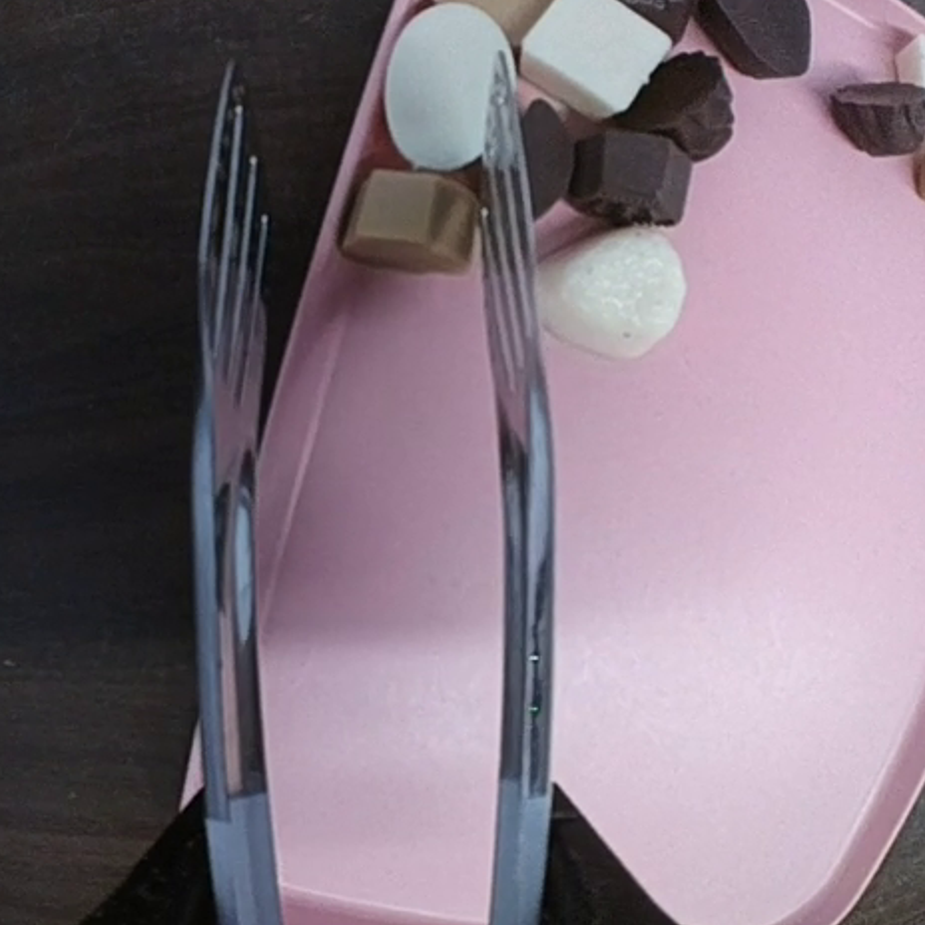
**Question:** If only the right half of the picture were kept, would the part of the pink tray at <778, 567> be cropped out?
**Answer:** no

**Question:** Is the pink tray at <778, 567> less or more of a hazard to an arm working on the left side of the view than to one on the right?
**Answer:** less

